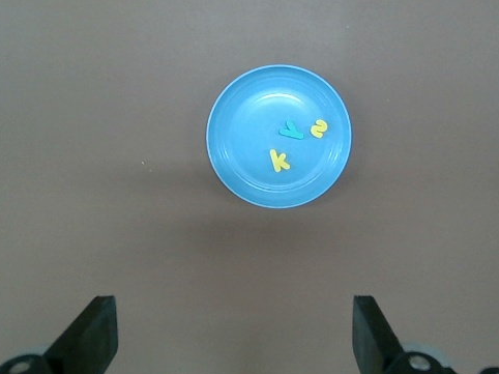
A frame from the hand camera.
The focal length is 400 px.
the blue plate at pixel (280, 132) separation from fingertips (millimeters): 411
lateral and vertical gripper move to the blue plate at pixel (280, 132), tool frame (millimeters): right: 36, up: 56
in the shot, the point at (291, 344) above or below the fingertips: below
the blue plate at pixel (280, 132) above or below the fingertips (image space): above
